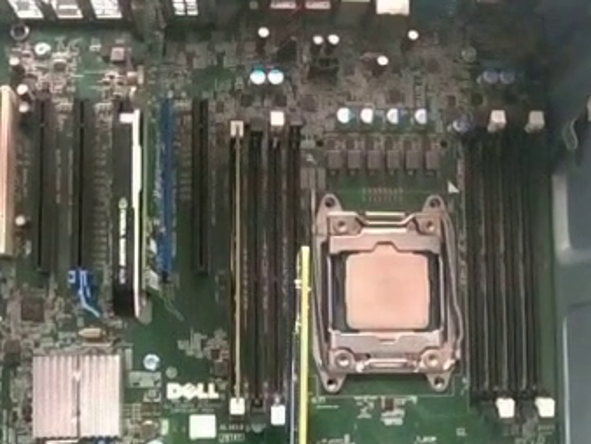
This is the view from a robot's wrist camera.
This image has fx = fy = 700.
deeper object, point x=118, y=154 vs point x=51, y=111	point x=51, y=111
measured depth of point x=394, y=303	0.358 m
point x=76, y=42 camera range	0.374 m
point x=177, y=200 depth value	0.364 m
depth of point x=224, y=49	0.380 m
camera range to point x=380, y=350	0.353 m
